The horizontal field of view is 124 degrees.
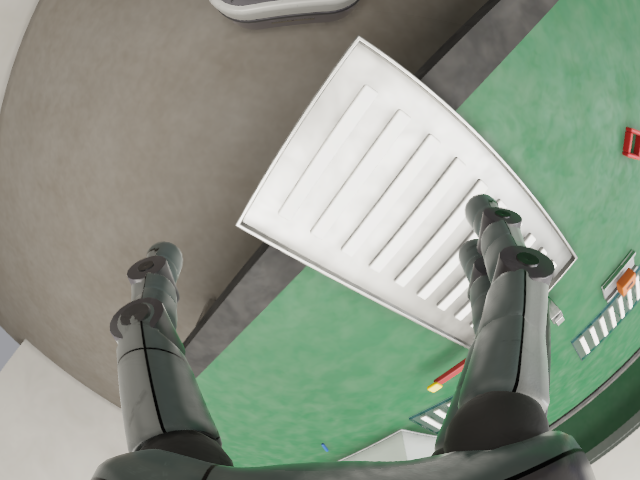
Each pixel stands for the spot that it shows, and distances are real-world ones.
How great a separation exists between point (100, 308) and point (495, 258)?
2.013m

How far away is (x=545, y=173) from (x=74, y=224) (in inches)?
72.62

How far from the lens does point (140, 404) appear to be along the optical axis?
4.8 centimetres

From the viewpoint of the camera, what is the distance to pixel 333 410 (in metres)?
0.613

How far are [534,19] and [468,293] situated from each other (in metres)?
0.425

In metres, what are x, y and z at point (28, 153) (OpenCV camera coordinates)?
(-1.567, -0.465, 0.978)

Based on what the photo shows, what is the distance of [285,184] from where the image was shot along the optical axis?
36.3cm

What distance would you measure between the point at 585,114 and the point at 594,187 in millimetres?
139

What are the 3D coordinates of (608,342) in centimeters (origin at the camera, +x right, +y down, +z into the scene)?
(94.5, 33.6, 59.0)

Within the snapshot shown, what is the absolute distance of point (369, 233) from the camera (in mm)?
383

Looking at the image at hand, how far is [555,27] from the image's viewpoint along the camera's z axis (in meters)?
0.248

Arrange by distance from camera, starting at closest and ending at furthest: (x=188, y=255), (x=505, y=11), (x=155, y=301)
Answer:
(x=155, y=301), (x=505, y=11), (x=188, y=255)

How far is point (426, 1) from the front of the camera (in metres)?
0.785

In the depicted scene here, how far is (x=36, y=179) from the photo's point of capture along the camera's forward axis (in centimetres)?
104.9

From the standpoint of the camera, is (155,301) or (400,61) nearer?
(155,301)

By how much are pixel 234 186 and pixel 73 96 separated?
0.920 m

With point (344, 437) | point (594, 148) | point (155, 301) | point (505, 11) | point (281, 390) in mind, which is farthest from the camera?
point (344, 437)

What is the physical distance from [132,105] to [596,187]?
146.4 centimetres

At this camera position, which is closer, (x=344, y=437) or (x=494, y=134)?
(x=494, y=134)

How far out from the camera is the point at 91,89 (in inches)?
34.92

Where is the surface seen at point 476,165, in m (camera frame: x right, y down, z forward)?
(0.211, -0.100, 0.350)

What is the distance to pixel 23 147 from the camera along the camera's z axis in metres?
0.958

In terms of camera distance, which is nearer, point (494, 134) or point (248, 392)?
point (494, 134)
